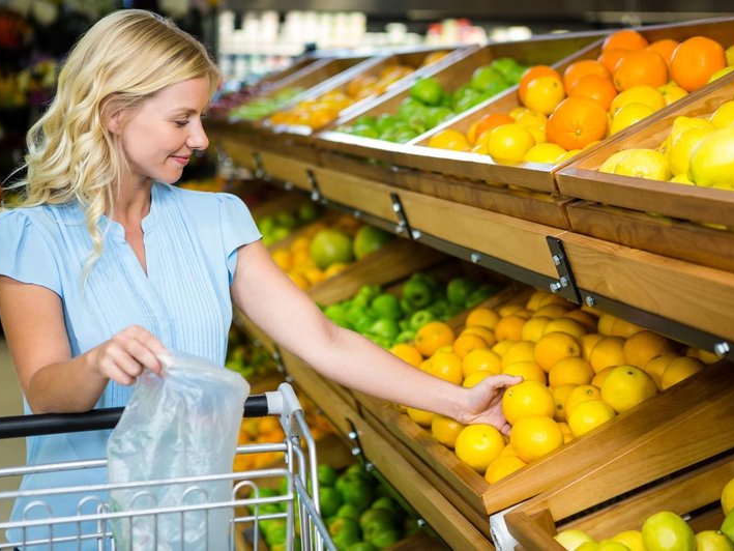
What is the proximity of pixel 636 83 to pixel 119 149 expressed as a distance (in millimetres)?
1124

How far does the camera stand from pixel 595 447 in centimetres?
167

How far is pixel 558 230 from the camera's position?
64.9 inches

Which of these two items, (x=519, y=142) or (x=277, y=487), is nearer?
(x=519, y=142)

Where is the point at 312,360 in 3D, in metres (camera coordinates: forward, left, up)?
(1.91, 0.11, -0.17)

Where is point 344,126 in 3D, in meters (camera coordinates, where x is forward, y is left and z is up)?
(3.16, 0.07, 0.48)

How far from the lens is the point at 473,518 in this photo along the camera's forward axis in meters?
1.74

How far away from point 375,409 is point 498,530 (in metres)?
0.69

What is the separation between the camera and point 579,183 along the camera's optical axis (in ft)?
5.10

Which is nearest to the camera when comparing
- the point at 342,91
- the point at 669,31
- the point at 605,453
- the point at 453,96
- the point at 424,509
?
the point at 605,453

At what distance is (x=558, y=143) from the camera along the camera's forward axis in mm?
2049

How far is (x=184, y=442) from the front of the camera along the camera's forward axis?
135 cm

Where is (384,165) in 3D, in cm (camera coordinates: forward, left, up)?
(258, -5, 29)

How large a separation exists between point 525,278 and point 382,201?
816 mm

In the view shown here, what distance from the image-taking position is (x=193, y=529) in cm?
137

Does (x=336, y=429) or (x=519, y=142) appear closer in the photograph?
(x=519, y=142)

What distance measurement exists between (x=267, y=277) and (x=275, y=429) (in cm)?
191

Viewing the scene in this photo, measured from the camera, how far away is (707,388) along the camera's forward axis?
5.38 ft

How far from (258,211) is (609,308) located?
3380 mm

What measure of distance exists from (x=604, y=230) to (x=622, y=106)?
0.56m

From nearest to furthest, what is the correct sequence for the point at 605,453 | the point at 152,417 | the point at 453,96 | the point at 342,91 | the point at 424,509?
the point at 152,417
the point at 605,453
the point at 424,509
the point at 453,96
the point at 342,91

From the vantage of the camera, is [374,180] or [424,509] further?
[374,180]

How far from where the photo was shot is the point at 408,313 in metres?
3.11
